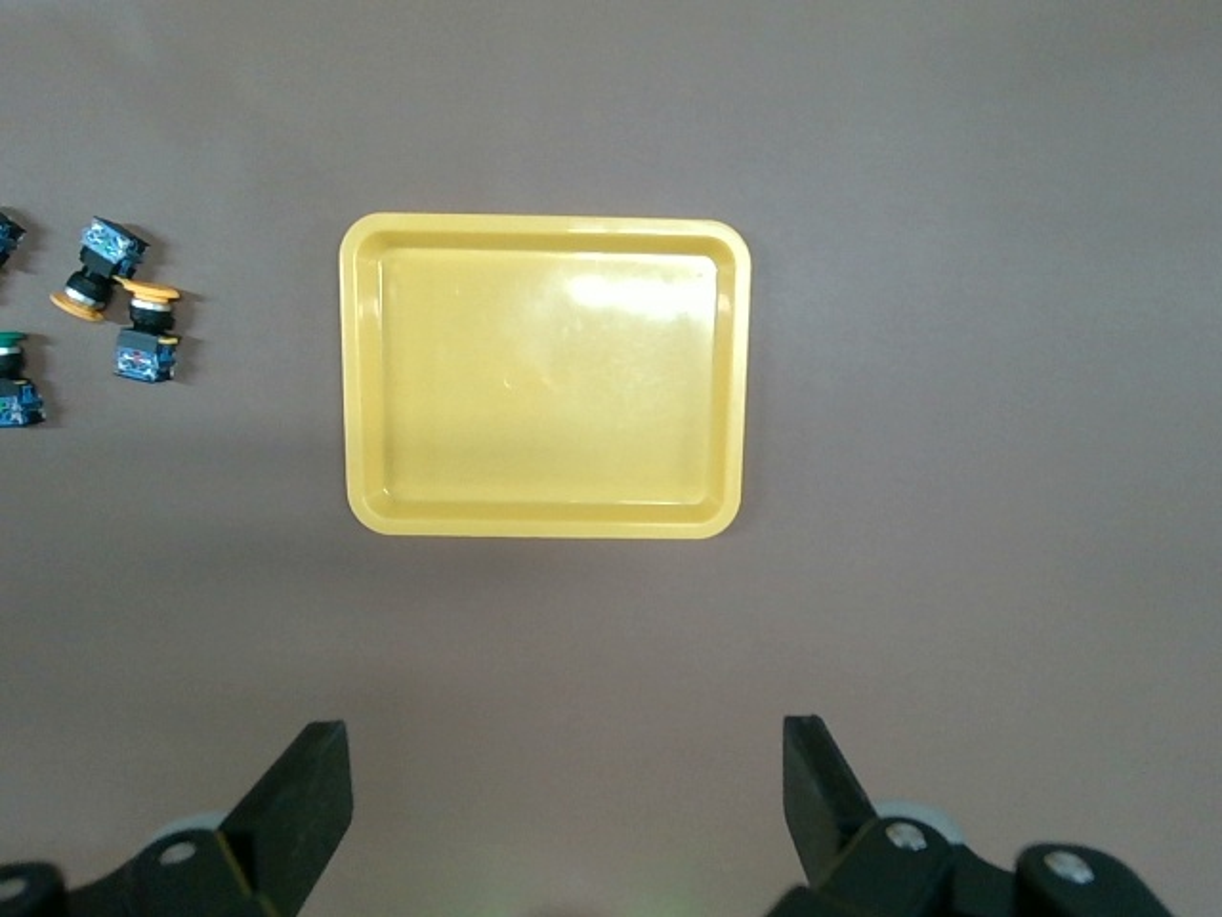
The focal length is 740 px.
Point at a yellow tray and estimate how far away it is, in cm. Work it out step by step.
Location: (545, 367)
Edges: (344, 373), (743, 379)
Size in the image = √((743 − 344)² + (379 − 373)²) = 399 px
Real size ≈ 32.9 cm
Distance from the camera = focal length × real size / size in the image = 740 × 32.9 / 399 = 61.0 cm
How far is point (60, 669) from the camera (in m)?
0.668
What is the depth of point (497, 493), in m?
0.652
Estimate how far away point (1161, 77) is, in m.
0.608
